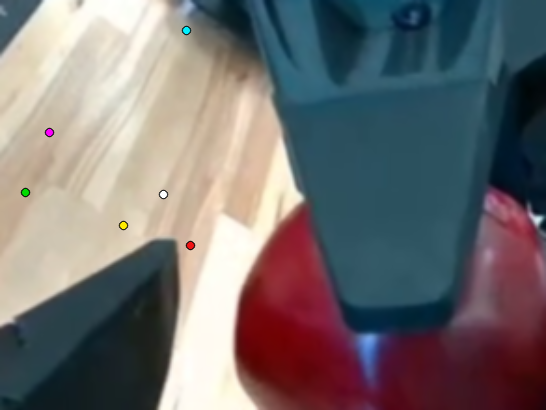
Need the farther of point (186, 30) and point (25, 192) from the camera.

point (186, 30)

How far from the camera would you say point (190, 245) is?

50.6 cm

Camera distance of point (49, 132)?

47.3 cm

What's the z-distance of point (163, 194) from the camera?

51.0 cm

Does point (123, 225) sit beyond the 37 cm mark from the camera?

yes

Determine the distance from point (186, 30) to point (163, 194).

18.3 cm

